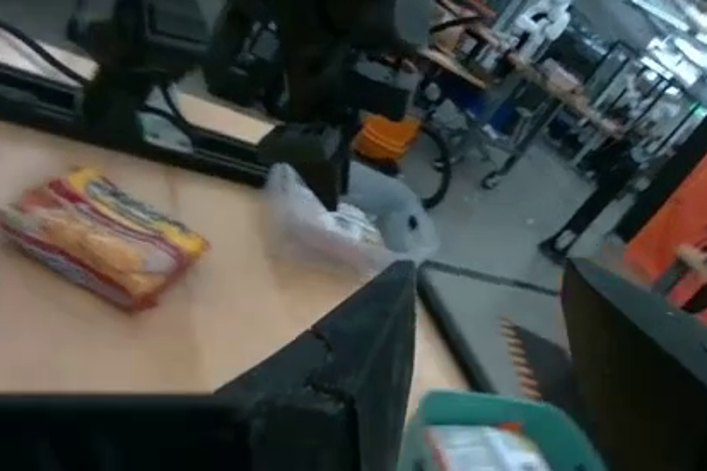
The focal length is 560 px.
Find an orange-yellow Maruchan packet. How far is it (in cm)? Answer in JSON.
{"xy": [93, 232], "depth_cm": 41.1}
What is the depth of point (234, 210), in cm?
60.9
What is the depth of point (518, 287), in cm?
315.5
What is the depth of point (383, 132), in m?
3.109
